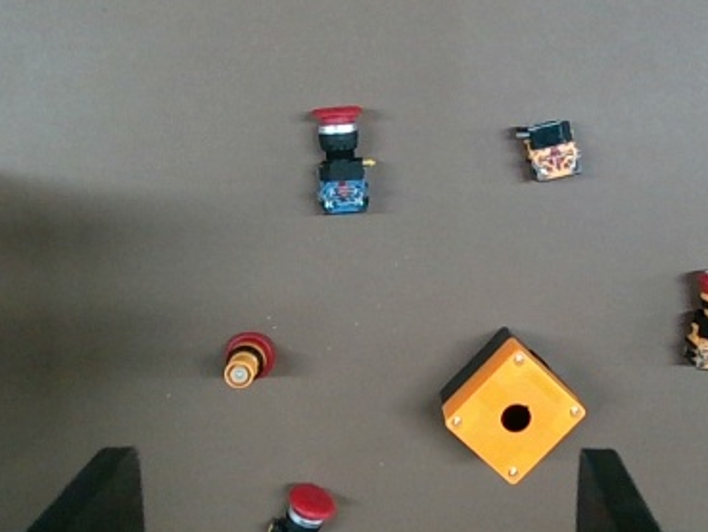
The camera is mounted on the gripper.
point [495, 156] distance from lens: 22 inches.
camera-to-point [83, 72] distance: 22 inches.
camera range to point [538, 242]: 23 inches.
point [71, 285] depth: 24 inches.
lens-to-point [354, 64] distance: 22 inches.
